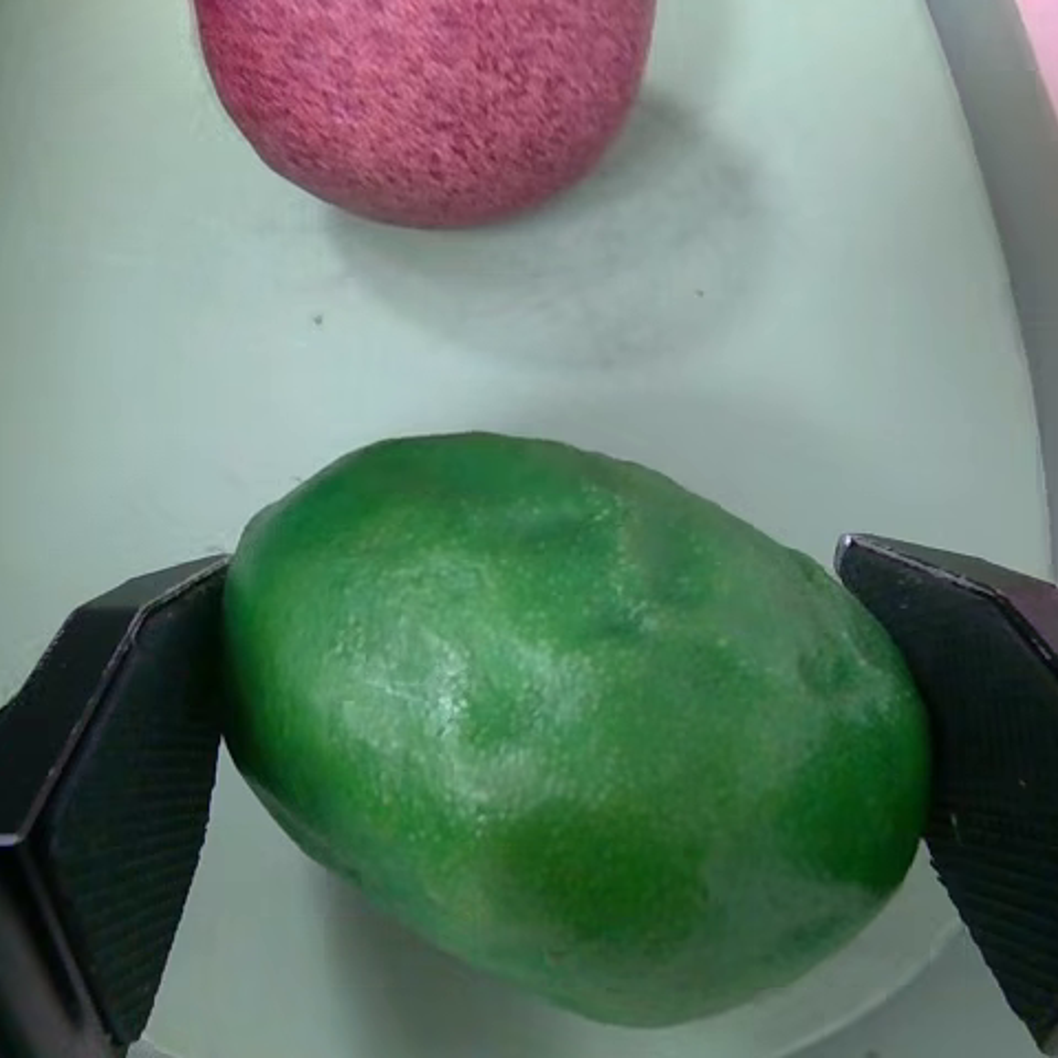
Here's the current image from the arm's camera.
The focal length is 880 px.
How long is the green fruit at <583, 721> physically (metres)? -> 0.066
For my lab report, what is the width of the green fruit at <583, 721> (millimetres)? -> 43
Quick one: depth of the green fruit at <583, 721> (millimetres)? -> 64
